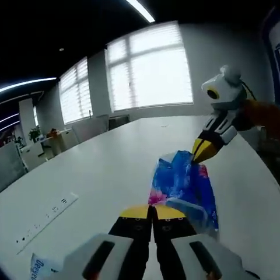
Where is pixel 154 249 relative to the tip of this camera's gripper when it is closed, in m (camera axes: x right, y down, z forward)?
(0.004, 0.117, 0.020)

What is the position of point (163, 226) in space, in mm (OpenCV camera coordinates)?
(13, 54, 63)

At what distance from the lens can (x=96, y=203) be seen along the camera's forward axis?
0.908ft

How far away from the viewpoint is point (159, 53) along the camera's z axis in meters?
1.876

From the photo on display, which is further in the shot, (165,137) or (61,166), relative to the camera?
(165,137)

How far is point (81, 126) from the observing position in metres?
1.346

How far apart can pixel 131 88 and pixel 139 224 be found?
2569 millimetres

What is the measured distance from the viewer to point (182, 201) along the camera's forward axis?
0.124 meters

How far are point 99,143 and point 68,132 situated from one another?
2572 mm

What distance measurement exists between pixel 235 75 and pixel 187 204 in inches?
8.71

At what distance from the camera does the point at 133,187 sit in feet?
1.072

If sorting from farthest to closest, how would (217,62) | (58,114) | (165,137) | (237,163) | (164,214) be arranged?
(58,114)
(217,62)
(165,137)
(237,163)
(164,214)

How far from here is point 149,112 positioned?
7.639 feet

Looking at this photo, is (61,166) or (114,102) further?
(114,102)

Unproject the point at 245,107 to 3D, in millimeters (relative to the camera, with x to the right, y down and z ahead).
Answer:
(196, -68, 165)

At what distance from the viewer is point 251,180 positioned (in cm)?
22.2

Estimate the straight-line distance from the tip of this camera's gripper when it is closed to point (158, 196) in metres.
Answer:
0.029

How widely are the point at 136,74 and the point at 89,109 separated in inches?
64.42

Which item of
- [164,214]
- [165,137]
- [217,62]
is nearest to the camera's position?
[164,214]

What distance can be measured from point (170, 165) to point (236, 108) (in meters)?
0.163

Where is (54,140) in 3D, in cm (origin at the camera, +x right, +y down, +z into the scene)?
(-240.0, -3.7, 285.1)

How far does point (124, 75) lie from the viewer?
236.1 cm

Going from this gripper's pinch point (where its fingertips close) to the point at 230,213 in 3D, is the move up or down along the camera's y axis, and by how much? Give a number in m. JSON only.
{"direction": "down", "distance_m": 0.085}

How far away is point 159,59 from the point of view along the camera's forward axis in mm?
1929

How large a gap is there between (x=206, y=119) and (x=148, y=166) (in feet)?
3.342

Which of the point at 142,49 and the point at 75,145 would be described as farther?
the point at 75,145

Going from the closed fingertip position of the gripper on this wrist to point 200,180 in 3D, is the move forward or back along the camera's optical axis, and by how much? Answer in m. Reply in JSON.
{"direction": "forward", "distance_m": 0.047}
